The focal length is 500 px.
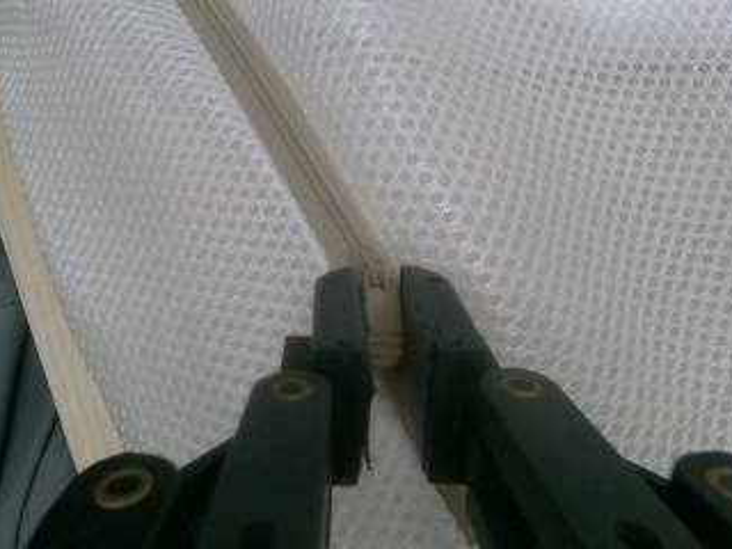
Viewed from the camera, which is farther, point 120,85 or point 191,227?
point 120,85

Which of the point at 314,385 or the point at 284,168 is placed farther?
the point at 284,168

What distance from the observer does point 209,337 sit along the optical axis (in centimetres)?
10.3

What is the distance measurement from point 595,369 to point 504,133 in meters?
0.066

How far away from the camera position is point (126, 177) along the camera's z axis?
12.8 centimetres

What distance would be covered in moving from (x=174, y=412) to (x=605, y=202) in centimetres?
12.5

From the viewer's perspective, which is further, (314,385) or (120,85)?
(120,85)

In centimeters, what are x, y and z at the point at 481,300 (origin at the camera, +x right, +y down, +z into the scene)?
(2.5, 0.6, 11.0)

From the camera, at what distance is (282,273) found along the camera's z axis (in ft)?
0.335

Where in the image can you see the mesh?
(591, 181)

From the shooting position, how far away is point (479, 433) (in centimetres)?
7.3

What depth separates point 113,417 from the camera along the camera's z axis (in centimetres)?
11.9

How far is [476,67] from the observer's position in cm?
15.0

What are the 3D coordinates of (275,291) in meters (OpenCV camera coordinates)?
(-0.019, 0.004, 0.101)

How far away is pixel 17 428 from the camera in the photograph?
0.210 m

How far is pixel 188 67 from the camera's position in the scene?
0.136m

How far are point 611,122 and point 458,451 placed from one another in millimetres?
121

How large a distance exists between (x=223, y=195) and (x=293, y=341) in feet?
0.146

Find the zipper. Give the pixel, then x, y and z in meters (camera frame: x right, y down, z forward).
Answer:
[330, 216], at (-0.008, -0.013, 0.111)
